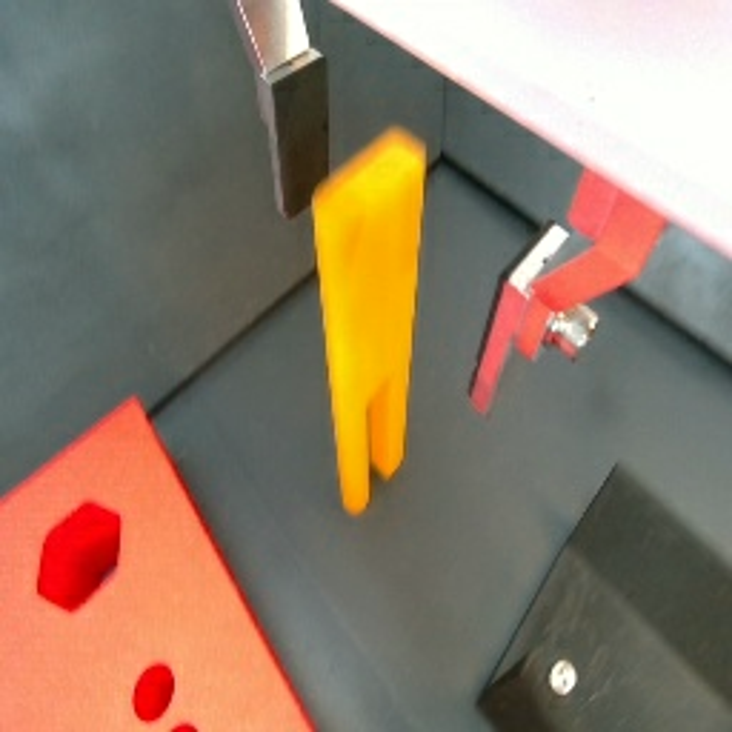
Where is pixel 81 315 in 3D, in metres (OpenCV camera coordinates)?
(-0.153, -0.022, 0.247)

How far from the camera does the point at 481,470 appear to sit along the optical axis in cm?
25.6

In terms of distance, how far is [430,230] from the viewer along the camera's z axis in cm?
34.5

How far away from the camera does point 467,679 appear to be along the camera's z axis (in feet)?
0.69

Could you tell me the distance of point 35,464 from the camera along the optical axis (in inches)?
9.43

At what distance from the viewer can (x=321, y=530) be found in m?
0.24

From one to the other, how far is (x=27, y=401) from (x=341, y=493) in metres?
0.17

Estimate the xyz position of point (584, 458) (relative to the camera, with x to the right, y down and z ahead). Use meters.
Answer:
(0.132, 0.039, 0.258)

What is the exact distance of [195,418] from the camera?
27.5 cm

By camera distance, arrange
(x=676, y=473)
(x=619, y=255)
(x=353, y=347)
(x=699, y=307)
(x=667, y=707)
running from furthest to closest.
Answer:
1. (x=699, y=307)
2. (x=676, y=473)
3. (x=667, y=707)
4. (x=353, y=347)
5. (x=619, y=255)

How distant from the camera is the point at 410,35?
8.3 cm

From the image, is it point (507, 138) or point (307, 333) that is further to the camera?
point (507, 138)

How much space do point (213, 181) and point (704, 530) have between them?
0.32m

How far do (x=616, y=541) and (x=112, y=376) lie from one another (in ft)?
0.91

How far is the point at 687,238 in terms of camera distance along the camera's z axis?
0.28m

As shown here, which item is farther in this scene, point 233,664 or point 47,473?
point 47,473

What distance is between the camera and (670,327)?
0.981ft

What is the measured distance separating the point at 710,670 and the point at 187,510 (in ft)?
0.78

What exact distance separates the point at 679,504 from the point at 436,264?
7.31 inches

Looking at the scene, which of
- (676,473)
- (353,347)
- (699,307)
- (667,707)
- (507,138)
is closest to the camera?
(353,347)

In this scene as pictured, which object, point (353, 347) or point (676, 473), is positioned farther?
point (676, 473)

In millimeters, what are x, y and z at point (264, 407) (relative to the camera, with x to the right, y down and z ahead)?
(-57, 18, 277)

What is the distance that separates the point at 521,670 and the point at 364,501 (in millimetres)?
109
